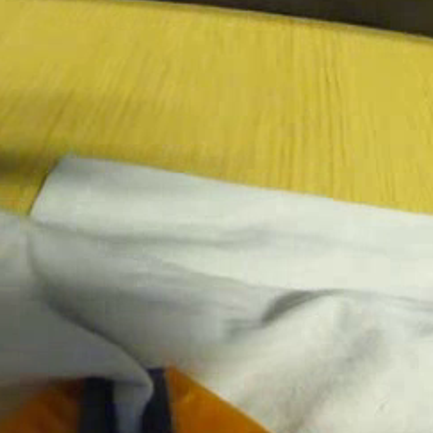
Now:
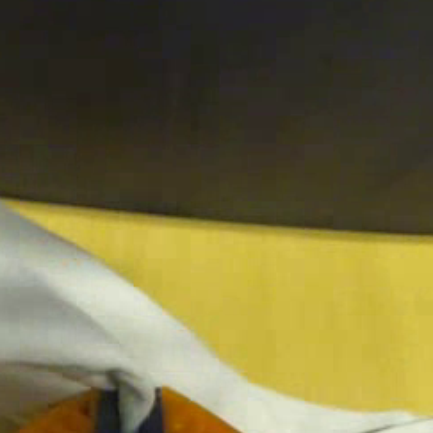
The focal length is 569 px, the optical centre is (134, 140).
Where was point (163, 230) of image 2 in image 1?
[354, 41]
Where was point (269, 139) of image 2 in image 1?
out of view
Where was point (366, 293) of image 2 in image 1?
out of view
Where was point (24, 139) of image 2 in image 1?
out of view
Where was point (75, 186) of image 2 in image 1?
out of view
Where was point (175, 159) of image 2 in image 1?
out of view
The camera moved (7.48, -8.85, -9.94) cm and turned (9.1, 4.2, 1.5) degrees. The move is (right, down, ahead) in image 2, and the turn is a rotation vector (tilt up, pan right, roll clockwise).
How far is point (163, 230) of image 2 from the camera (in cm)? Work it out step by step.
Same point in image 1: (354, 41)
Lens distortion: too large to triangulate
Depth ≈ 39.6 cm
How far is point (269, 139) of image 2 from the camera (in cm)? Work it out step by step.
Same point in image 1: out of view, so can't triangulate
Depth ≈ 29.3 cm
